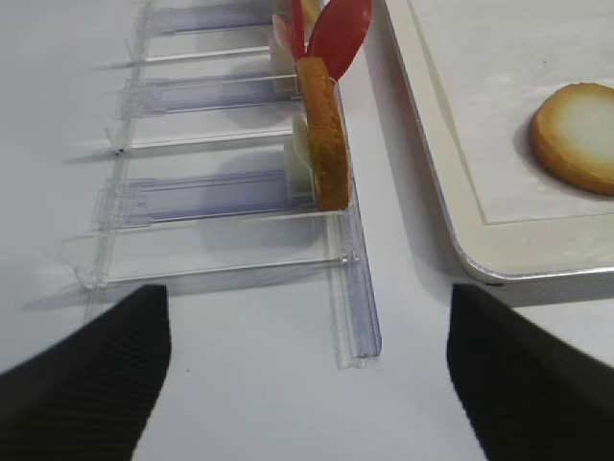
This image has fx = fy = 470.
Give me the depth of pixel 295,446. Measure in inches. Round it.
11

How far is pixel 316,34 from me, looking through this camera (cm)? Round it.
38

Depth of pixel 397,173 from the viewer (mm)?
387

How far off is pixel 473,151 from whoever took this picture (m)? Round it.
0.39

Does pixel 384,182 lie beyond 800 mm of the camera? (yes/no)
no

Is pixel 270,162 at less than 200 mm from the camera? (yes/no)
no

